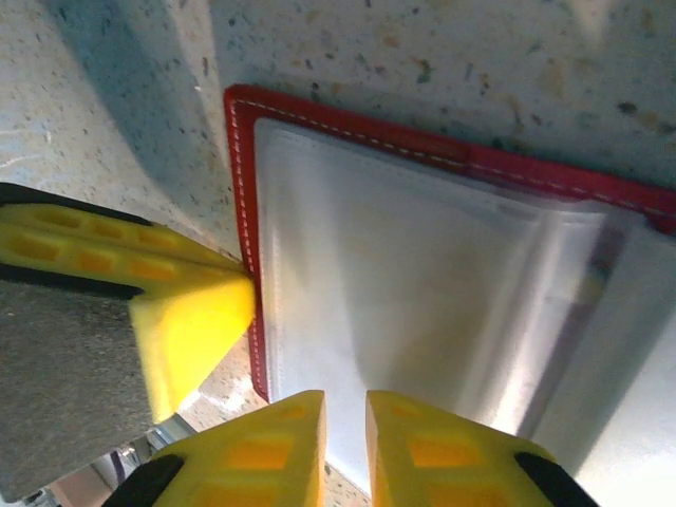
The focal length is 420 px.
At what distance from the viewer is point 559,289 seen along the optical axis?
0.062 m

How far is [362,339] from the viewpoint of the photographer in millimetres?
91

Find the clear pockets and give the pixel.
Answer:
[423,285]

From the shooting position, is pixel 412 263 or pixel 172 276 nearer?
pixel 412 263

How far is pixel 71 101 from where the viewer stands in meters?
0.155

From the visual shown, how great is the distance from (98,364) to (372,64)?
0.080 meters

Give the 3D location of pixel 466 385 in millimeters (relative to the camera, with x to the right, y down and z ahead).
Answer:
(24, 24, 78)

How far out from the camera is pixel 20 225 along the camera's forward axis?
9.2 centimetres

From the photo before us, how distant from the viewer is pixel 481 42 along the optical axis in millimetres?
61

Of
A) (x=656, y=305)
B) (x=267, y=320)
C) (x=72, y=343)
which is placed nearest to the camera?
(x=656, y=305)

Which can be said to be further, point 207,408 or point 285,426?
point 207,408

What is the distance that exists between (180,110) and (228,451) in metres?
0.090

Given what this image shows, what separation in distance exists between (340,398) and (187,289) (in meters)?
0.047

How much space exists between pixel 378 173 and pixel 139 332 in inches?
2.31

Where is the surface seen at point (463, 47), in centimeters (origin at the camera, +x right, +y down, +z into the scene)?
(1.9, -3.2, 6.2)

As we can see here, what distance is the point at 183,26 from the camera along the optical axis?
9.9cm

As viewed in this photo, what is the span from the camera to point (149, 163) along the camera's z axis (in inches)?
5.38

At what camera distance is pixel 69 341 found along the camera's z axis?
0.081 metres
